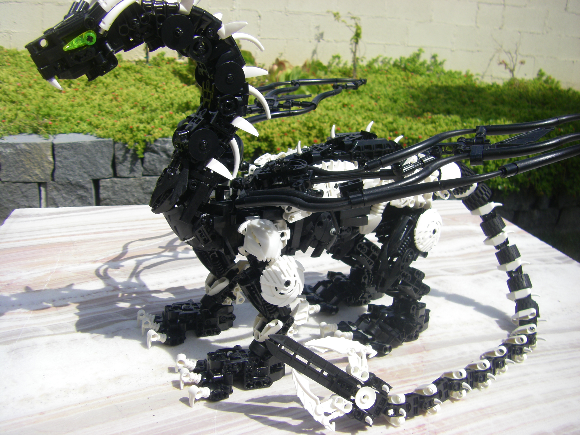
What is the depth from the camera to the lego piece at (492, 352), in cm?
52.8
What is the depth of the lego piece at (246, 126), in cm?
49.4
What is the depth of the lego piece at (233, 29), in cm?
47.4
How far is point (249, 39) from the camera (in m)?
0.478
